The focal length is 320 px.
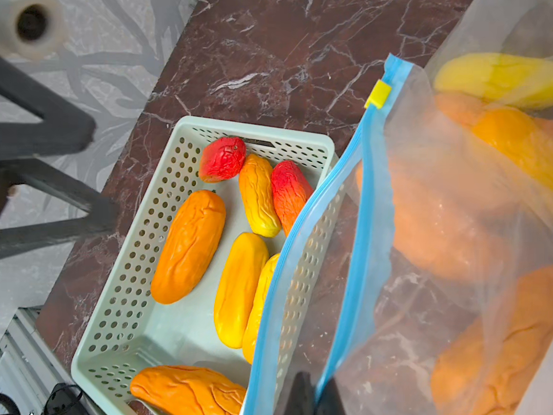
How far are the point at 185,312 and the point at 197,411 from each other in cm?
13.7

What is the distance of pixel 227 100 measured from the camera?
0.560 metres

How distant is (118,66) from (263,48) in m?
0.327

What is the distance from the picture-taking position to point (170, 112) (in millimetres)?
633

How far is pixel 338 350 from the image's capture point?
0.300ft

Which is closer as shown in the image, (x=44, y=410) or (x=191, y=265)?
(x=191, y=265)

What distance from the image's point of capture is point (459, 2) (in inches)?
15.23

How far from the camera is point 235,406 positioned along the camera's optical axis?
0.340 metres

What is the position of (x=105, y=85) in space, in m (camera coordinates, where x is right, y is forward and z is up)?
(-0.339, 0.683, 0.229)

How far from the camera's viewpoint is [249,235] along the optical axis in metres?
0.399

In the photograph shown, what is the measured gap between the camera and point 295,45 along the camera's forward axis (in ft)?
1.695

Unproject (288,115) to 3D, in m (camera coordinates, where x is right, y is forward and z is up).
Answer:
(0.021, 0.481, 0.129)

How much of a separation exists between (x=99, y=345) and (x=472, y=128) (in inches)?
19.25

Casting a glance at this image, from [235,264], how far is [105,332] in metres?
0.199

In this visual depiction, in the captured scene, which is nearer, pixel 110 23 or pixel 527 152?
pixel 527 152

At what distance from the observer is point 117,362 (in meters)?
0.448

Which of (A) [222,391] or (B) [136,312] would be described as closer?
(A) [222,391]
